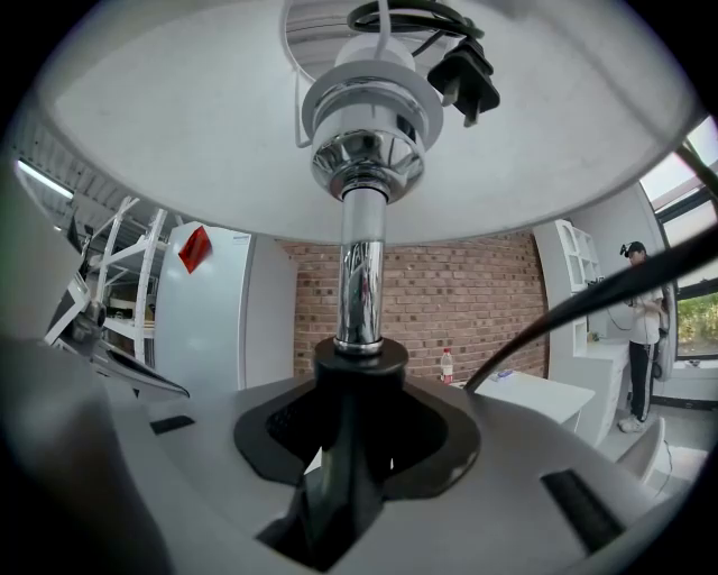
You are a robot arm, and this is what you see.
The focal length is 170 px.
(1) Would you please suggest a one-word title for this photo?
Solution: Lamp
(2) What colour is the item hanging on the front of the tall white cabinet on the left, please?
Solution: It is red.
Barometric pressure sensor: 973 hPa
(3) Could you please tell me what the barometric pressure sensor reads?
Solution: 973 hPa
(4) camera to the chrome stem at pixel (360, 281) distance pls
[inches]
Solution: Around 2.9 in
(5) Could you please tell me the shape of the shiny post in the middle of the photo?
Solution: A straight, upright cylinder
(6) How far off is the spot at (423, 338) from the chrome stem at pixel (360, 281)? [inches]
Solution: Around 43.2 in
